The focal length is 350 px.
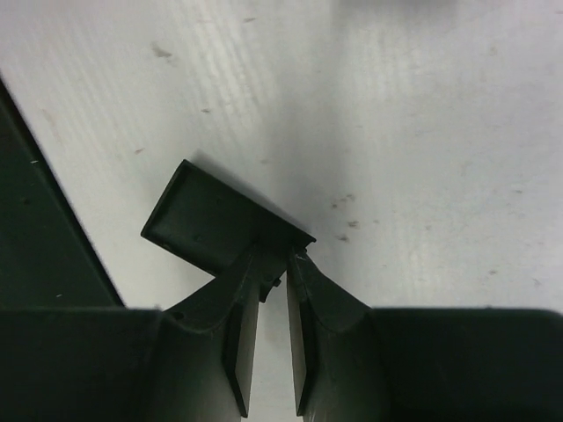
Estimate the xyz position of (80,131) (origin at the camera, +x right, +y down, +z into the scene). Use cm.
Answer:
(-8.1, -3.2, 13.9)

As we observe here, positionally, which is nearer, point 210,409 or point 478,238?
point 210,409

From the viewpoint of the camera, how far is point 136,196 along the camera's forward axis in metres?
0.149

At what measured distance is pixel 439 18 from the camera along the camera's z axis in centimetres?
11.1

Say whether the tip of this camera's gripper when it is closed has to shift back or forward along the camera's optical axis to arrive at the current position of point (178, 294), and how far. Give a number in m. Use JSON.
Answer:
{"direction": "forward", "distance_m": 0.019}

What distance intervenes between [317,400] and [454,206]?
0.098 m

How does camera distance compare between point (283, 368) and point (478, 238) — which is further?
point (283, 368)

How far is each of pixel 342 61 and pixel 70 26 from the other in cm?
9.8

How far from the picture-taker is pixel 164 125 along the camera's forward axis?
0.135m

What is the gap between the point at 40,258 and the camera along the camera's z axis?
0.167 meters

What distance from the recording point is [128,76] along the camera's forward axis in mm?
128

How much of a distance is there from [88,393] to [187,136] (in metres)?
0.117

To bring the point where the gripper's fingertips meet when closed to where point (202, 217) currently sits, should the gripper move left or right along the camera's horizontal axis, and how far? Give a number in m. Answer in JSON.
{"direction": "left", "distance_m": 0.029}

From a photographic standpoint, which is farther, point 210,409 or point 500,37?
point 500,37

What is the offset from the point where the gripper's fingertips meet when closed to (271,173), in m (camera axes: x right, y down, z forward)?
(0.000, -0.033, -0.011)

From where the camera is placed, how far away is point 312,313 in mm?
77

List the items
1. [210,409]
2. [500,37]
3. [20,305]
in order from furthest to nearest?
[20,305] > [500,37] > [210,409]

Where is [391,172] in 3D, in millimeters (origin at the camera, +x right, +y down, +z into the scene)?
(43, -14, 133)

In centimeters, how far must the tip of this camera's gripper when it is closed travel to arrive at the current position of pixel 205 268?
3.2

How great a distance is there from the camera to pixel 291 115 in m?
0.128

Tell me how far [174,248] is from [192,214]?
0.74 inches

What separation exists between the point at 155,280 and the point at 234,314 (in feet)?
0.338

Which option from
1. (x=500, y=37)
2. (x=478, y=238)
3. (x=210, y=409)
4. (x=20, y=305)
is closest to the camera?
(x=210, y=409)

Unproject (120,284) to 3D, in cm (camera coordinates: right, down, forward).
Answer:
(-7.8, 3.7, 17.0)

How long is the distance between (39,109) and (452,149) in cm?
16.2

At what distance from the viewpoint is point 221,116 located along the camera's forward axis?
0.430 ft

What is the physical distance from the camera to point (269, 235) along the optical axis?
0.146 m
